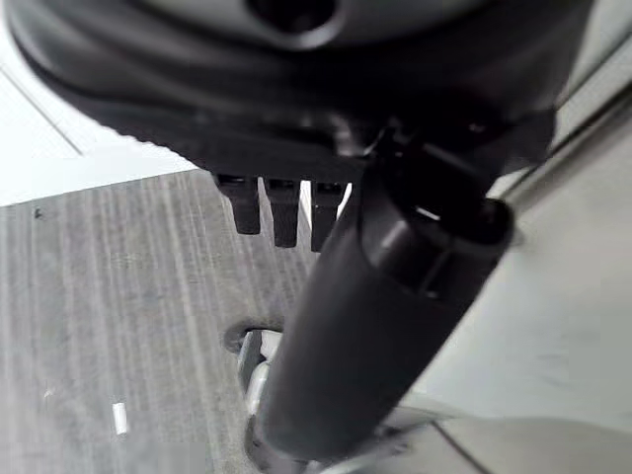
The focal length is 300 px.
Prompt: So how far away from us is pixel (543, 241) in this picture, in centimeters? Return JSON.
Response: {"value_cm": 8.2}

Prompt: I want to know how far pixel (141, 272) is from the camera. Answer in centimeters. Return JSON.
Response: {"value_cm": 61.0}

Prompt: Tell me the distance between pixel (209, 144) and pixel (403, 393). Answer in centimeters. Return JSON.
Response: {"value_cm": 7.0}

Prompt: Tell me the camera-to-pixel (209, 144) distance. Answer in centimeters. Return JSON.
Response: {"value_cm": 6.2}

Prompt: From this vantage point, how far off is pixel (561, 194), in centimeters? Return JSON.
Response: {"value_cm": 7.5}

